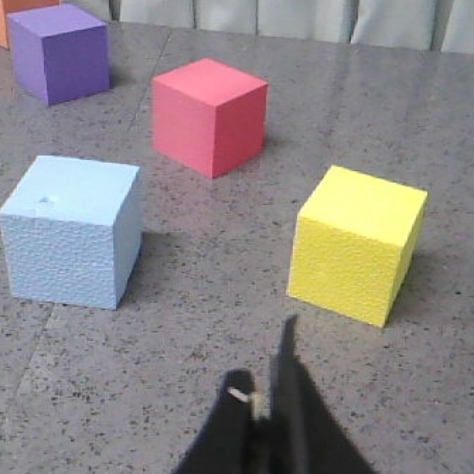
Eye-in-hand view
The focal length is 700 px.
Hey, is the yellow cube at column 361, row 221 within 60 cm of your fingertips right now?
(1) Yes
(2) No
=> 1
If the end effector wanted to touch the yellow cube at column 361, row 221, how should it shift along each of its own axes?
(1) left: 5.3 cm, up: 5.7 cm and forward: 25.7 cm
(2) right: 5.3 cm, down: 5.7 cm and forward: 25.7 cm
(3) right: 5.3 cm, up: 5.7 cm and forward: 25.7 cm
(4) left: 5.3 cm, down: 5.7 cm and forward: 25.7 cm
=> 2
